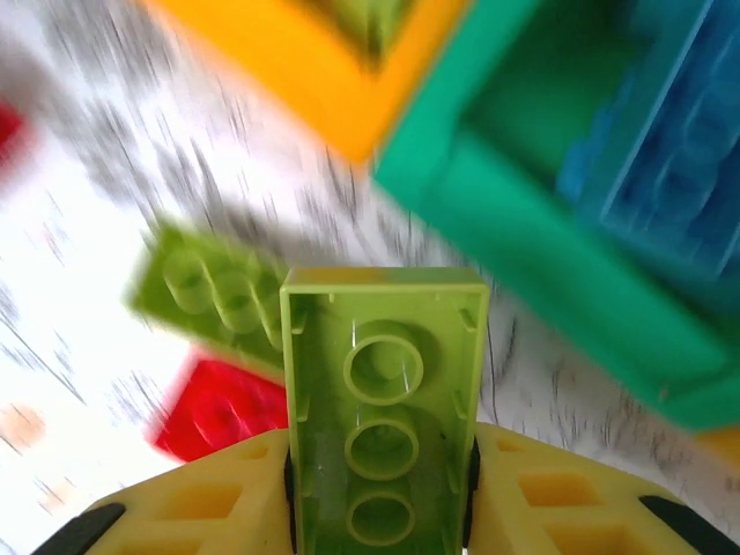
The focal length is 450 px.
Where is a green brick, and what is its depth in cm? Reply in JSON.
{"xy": [384, 343], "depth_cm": 7.6}
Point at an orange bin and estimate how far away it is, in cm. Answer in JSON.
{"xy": [289, 45], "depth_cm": 12.1}
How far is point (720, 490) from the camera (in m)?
0.160
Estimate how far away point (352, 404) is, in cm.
7.9
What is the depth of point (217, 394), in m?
0.137
